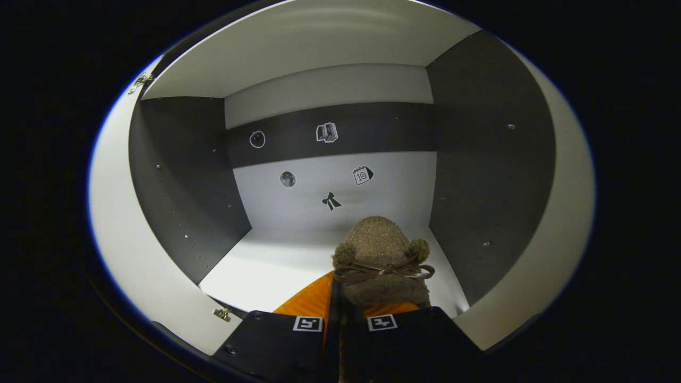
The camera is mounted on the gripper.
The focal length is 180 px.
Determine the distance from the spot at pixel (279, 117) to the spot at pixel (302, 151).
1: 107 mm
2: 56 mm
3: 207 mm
1

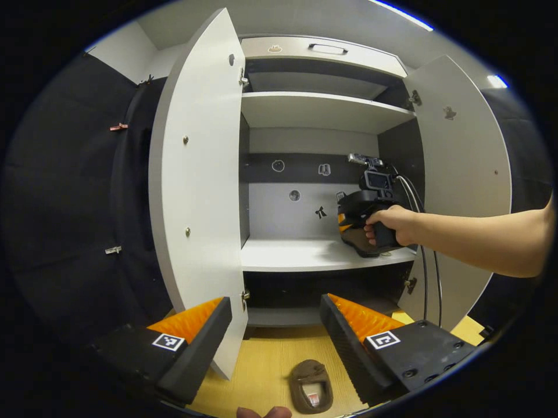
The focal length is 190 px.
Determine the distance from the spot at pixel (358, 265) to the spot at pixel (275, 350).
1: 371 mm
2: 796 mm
1

